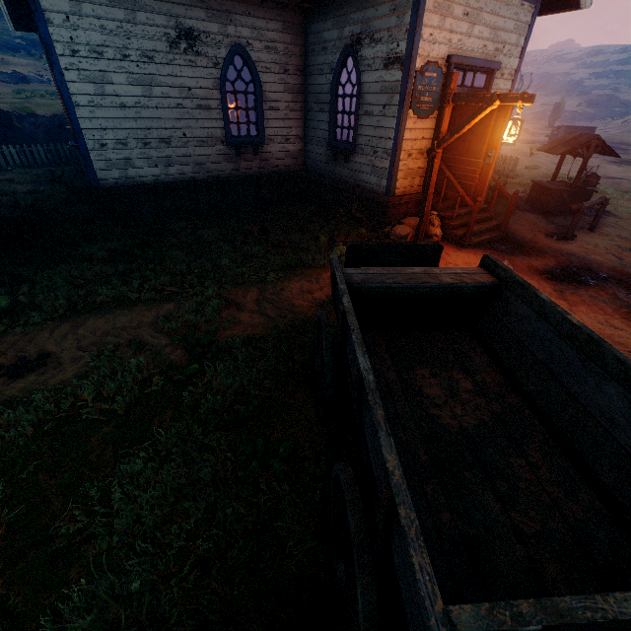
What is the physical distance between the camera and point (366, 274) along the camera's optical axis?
297 cm

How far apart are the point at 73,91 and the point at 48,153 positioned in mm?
11263

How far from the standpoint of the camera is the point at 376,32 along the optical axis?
22.2 feet

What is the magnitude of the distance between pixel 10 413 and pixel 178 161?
7.26 meters

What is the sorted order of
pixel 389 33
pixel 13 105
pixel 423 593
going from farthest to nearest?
1. pixel 13 105
2. pixel 389 33
3. pixel 423 593

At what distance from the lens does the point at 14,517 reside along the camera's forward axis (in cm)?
254

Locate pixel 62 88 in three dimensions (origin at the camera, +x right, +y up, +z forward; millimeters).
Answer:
(-5273, 4738, 6578)

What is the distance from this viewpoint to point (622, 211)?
1103 centimetres

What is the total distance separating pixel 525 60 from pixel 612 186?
3693 inches

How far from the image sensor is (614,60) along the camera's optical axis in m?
61.9

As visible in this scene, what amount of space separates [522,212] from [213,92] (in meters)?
10.2

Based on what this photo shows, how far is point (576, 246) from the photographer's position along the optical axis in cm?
810

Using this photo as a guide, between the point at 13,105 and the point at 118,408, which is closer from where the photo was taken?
the point at 118,408

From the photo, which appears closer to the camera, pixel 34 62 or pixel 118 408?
pixel 118 408

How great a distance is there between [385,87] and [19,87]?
2851 cm

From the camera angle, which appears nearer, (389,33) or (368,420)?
(368,420)

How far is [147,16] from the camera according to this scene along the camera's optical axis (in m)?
6.79

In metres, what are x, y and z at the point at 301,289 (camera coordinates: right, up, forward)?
(-0.26, 0.48, 5.84)

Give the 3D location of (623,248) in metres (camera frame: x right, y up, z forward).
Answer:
(7.87, 1.70, 8.05)

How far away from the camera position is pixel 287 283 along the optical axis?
5992mm

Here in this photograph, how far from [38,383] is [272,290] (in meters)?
3.44

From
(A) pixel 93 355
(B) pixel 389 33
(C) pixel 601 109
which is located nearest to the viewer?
(A) pixel 93 355

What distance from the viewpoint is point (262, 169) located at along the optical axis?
9750 millimetres
